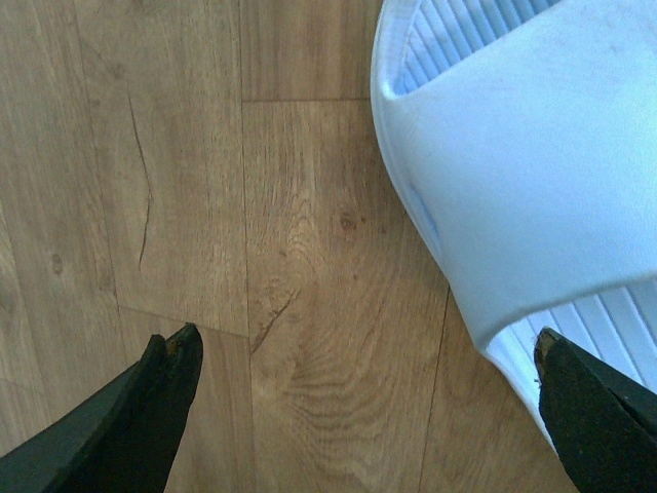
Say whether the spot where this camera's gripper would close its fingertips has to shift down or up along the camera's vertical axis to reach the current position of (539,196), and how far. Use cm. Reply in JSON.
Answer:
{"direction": "up", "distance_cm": 3.5}

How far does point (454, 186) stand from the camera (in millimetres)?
119

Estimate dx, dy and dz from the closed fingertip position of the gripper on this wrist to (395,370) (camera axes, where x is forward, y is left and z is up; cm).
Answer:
(10.7, -2.6, -3.9)

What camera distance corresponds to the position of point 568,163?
99 mm

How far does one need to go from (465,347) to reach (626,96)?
12.6 centimetres

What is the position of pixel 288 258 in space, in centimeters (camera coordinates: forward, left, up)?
(21.4, 2.0, -0.3)

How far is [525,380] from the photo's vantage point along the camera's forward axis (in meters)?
0.158

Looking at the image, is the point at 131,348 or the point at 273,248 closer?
the point at 273,248

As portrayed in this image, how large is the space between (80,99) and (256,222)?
0.133 m

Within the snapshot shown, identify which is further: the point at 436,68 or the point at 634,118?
the point at 436,68

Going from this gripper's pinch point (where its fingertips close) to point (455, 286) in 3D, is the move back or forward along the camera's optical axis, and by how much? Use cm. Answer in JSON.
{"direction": "forward", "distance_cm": 3.4}

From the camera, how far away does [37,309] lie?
1.061ft

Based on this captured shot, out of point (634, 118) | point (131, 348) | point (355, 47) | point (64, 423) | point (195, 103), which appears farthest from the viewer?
point (131, 348)

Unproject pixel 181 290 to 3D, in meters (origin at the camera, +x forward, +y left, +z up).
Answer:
(0.253, 0.091, -0.023)

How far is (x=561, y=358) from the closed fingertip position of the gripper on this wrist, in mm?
44

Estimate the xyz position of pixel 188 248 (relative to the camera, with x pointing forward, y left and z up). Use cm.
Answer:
(24.0, 8.2, 0.2)

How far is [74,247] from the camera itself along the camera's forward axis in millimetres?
281

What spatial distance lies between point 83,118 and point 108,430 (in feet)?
0.773

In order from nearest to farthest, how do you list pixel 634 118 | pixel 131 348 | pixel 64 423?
pixel 64 423
pixel 634 118
pixel 131 348

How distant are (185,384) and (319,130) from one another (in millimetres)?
130

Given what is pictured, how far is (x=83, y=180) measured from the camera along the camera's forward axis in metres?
0.257

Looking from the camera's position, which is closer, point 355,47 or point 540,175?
point 540,175

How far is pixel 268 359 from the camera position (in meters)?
0.242

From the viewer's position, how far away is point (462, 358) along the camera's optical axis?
192mm

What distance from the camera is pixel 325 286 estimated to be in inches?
8.29

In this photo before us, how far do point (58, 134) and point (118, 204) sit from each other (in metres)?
0.060

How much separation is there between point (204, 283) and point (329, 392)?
96 millimetres
